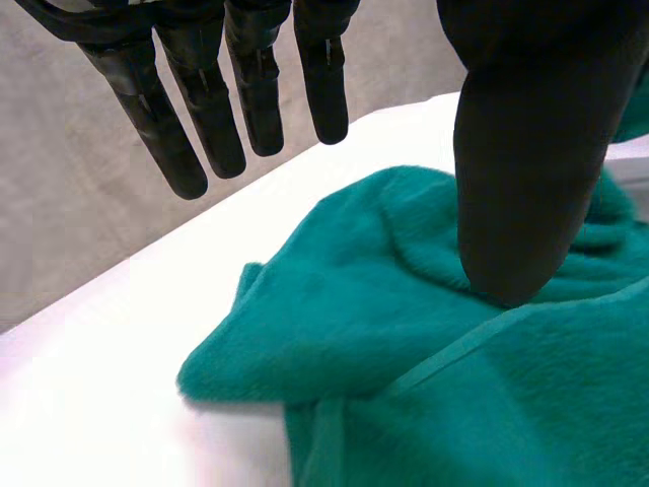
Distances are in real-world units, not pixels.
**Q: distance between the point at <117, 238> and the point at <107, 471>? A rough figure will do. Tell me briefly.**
I'd say 47 cm.

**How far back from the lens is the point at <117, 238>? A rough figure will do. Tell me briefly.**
Roughly 65 cm from the viewpoint.

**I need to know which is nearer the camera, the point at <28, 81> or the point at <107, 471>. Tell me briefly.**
The point at <107, 471>, it seems.

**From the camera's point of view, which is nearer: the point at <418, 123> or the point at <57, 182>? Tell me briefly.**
The point at <57, 182> is in front.

